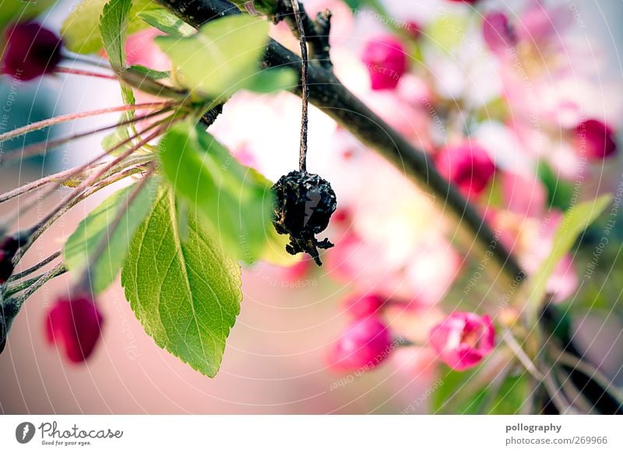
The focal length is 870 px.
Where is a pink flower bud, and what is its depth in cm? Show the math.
Position in the image: (75, 326)
Endpoints: (73, 295), (76, 362)
Apparent size = √((76 − 73)² + (362 − 295)²) = 67 px
True size ≈ 1.2 cm
Distance = focal length × true size ÷ apparent size = 870 × 1.2 ÷ 67 = 15.6 cm
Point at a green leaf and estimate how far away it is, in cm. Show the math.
Position in the image: (182, 286)
Endpoints: (159, 194), (210, 377)
Apparent size = √((210 − 159)² + (377 − 194)²) = 190 px
True size ≈ 3.1 cm
Distance = focal length × true size ÷ apparent size = 870 × 3.1 ÷ 190 = 14.2 cm
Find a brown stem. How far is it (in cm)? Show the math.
Position in the image: (114, 227)
Endpoints: (81, 285), (153, 162)
Apparent size = √((153 − 81)² + (285 − 162)²) = 143 px
True size ≈ 2.1 cm
Distance = focal length × true size ÷ apparent size = 870 × 2.1 ÷ 143 = 12.8 cm
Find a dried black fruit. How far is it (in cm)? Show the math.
Position in the image: (304, 211)
Endpoints: (300, 171), (318, 265)
Apparent size = √((318 − 300)² + (265 − 171)²) = 96 px
True size ≈ 1.4 cm
Distance = focal length × true size ÷ apparent size = 870 × 1.4 ÷ 96 = 12.7 cm
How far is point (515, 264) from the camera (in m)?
0.208
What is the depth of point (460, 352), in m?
0.186
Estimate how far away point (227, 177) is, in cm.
11.2
